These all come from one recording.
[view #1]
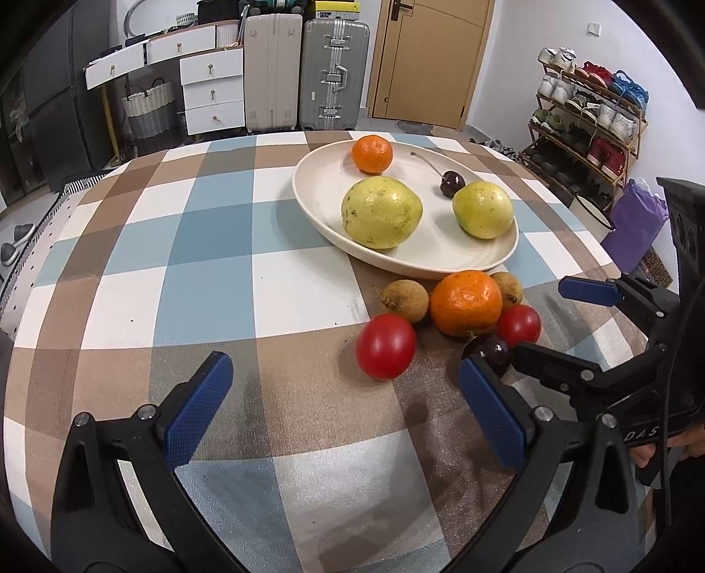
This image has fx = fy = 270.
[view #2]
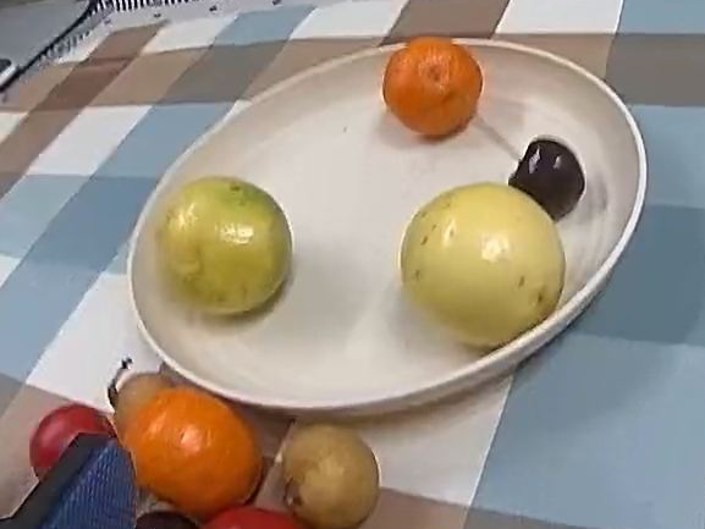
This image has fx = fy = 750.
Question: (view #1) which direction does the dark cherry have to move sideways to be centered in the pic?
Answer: left

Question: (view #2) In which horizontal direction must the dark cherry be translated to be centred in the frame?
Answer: left

